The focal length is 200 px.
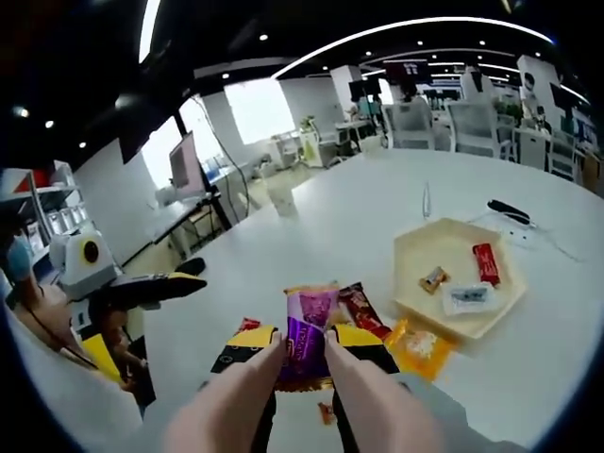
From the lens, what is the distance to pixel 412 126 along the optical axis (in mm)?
1446

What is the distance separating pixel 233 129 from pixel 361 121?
2985 mm

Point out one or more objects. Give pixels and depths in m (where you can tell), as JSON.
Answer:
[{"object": "wide white desk", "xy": [377, 203], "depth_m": 0.463}, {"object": "red bar", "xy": [484, 263]}, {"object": "pale six-sided tray", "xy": [458, 276], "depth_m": 0.215}, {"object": "orange packet", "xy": [419, 345], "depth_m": 0.159}, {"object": "purple wrapped snack", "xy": [308, 338], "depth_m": 0.105}, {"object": "small brown sweet", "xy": [433, 278], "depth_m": 0.224}]

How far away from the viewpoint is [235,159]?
4.409 metres

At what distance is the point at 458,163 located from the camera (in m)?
0.537

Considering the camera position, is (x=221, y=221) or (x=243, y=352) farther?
(x=221, y=221)

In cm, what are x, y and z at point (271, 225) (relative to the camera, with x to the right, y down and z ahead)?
(-9.2, -2.2, 53.0)

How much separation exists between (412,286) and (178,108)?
2.269 feet

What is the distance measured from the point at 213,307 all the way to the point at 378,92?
391.0 centimetres

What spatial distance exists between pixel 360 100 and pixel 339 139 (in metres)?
1.001

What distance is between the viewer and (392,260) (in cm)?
29.7

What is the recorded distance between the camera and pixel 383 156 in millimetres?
803

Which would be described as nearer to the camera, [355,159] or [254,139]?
[355,159]

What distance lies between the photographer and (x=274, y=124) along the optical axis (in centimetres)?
472.6

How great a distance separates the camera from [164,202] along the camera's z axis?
81.08 inches

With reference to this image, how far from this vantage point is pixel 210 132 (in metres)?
3.852

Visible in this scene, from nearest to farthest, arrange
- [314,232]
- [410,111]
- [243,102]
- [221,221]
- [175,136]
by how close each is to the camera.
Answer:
[314,232] < [221,221] < [410,111] < [175,136] < [243,102]

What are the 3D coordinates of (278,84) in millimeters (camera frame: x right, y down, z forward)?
(-749, -4191, 4443)
